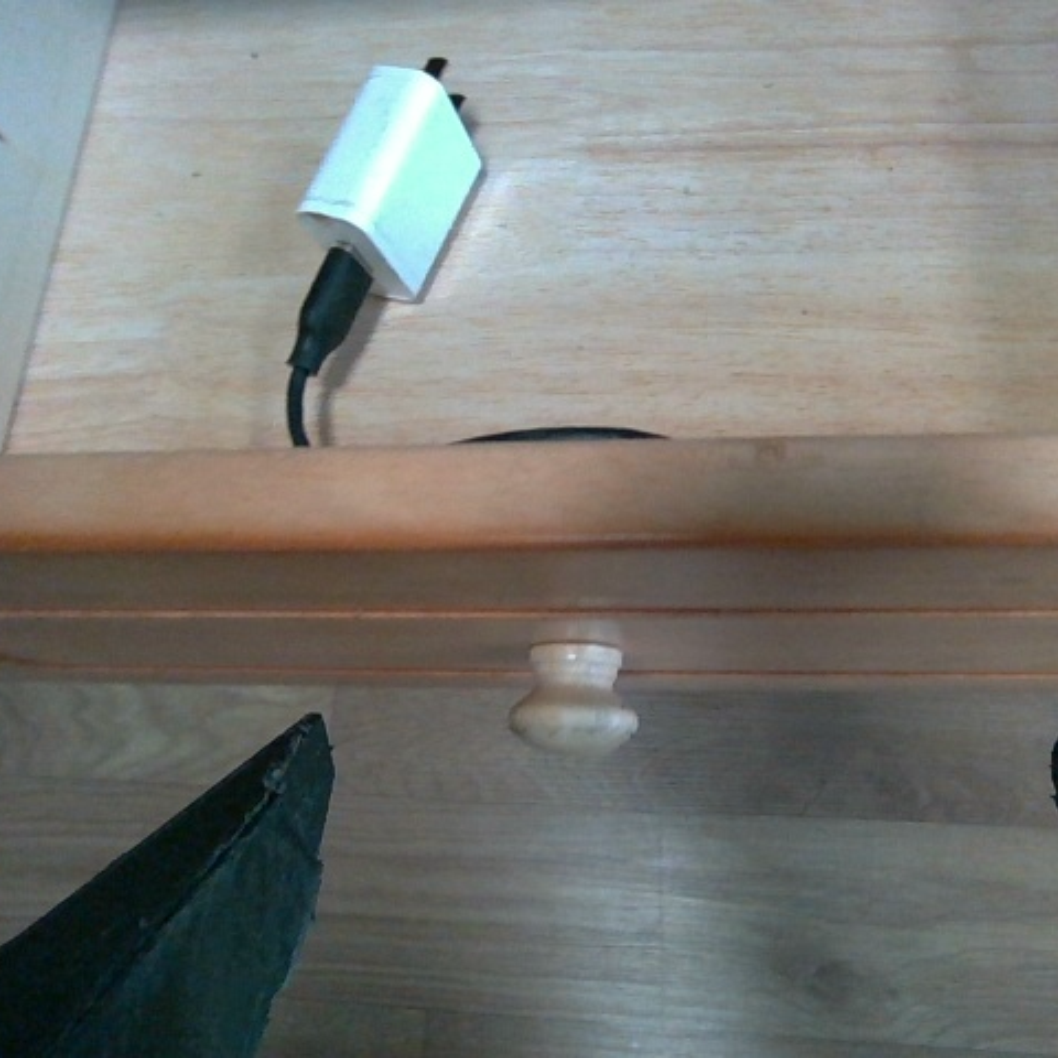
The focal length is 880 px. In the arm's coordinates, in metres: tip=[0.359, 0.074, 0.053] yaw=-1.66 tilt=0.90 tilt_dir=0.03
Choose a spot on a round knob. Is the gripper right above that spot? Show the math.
Round knob: at (574, 695)
Going straight down, the gripper lands at: (721, 846)
Error right in the picture ≈ -0.021 m
Error up in the picture ≈ 0.016 m
Picture right, in the arm's axes = (cos(yaw), sin(yaw)) = (cos(-1.66), sin(-1.66)) = (-0.089, -0.996)
Picture up, in the arm's axes = (-sin(yaw), cos(yaw)) = (0.996, -0.089)
Move = error right × picture right + error up × picture up = -0.021 × (-0.089, -0.996) + 0.016 × (0.996, -0.089) = (0.018, 0.019) m
Target = tip + move = (0.359, 0.074) + (0.018, 0.019) = (0.377, 0.093) m
Distance to move = √(0.018² + 0.019²) = 0.026 m
Lined up (within 0.02 m)? 0.026 ≥ 0.02, so no
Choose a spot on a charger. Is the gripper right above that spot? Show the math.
Charger: at (393, 179)
Going straight down, the gripper lands at: (721, 846)
Error right in the picture ≈ -0.070 m
Error up in the picture ≈ 0.142 m
Picture right, in the arm's axes = (cos(yaw), sin(yaw)) = (cos(-1.66), sin(-1.66)) = (-0.089, -0.996)
Picture up, in the arm's axes = (-sin(yaw), cos(yaw)) = (0.996, -0.089)
Move = error right × picture right + error up × picture up = -0.070 × (-0.089, -0.996) + 0.142 × (0.996, -0.089) = (0.148, 0.057) m
Target = tip + move = (0.359, 0.074) + (0.148, 0.057) = (0.507, 0.131) m
Distance to move = √(0.148² + 0.057²) = 0.159 m
Lined up (within 0.02 m)? 0.159 ≥ 0.02, so no
